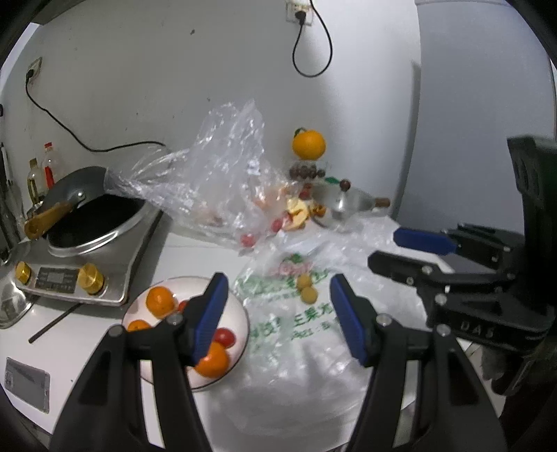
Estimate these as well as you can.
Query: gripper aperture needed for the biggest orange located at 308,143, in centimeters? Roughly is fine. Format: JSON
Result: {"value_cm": 10}
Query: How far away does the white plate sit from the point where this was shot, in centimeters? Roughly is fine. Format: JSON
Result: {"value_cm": 29}
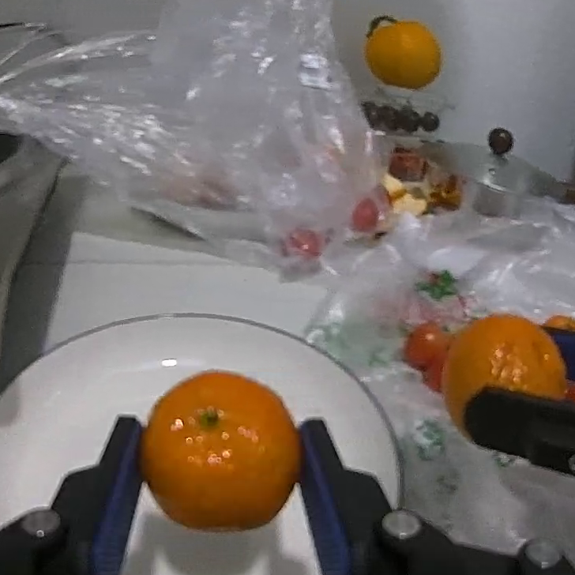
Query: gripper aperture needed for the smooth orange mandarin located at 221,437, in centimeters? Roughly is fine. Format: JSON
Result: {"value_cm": 4}
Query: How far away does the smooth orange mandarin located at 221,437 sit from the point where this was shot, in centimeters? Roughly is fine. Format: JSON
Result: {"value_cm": 10}
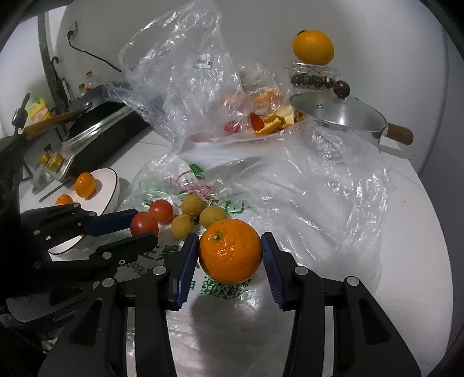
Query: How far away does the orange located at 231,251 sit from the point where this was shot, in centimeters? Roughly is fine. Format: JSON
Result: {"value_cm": 10}
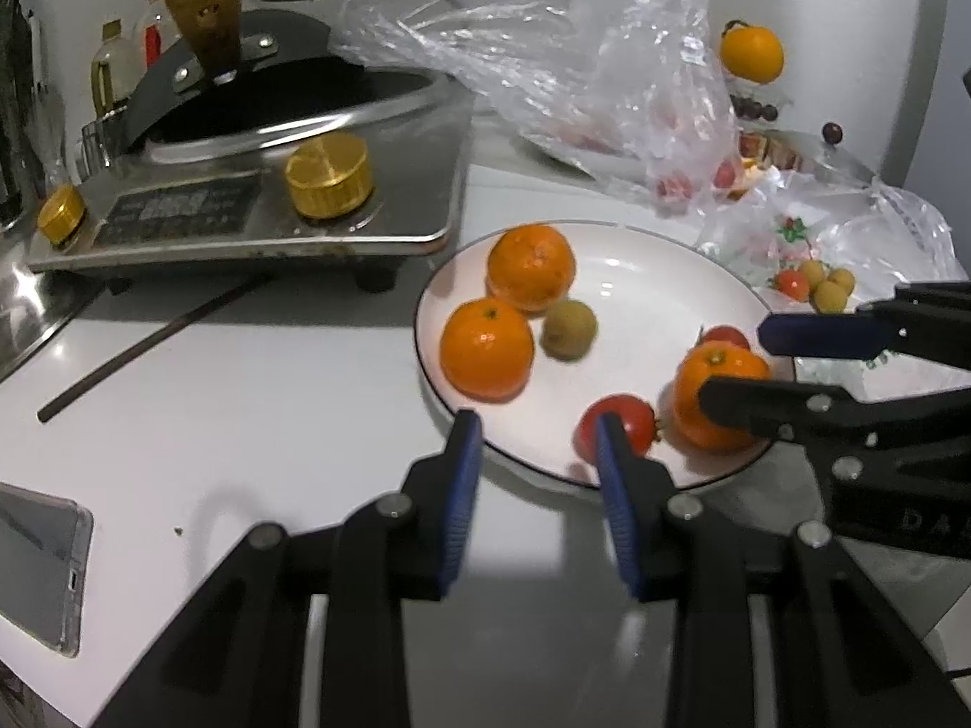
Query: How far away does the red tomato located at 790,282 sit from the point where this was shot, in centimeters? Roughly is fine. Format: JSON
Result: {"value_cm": 26}
